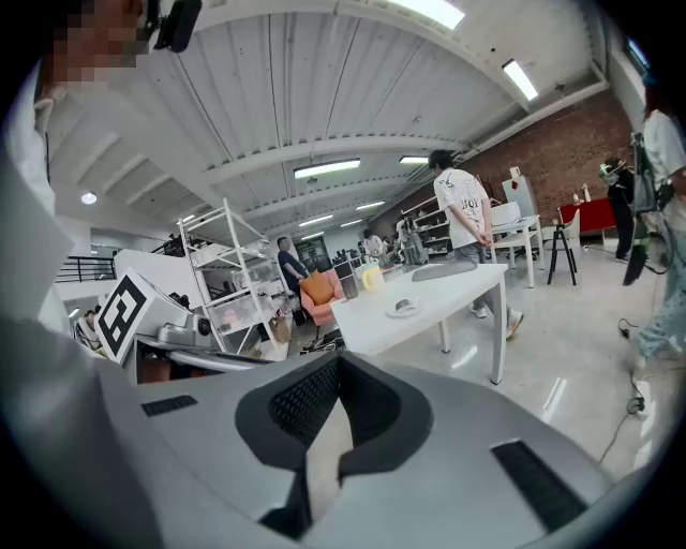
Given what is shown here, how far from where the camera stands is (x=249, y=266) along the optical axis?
2.344m

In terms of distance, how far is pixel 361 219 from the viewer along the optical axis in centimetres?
516.9

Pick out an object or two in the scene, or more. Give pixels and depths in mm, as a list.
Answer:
- plate (413, 311): 537 mm

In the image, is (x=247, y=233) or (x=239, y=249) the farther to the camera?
(x=247, y=233)

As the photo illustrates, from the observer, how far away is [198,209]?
2.364m

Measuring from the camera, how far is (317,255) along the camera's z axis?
4.808 meters

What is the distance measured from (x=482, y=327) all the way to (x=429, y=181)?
469.7cm

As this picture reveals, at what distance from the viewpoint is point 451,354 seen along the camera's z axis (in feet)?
3.641

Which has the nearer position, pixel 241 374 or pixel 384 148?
pixel 241 374

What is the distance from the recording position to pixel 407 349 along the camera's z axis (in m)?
1.411

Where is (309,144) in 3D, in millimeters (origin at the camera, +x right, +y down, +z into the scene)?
(-552, -2023, 2152)

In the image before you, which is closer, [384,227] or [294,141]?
[294,141]

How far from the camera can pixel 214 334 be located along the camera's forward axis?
1.404 meters

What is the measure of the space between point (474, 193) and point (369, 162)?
275.0 cm

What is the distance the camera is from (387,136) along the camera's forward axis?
7.940ft

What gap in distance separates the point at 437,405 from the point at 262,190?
12.614ft

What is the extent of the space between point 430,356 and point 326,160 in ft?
11.031

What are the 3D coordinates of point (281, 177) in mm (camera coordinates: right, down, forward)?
(-1225, -1845, 2794)
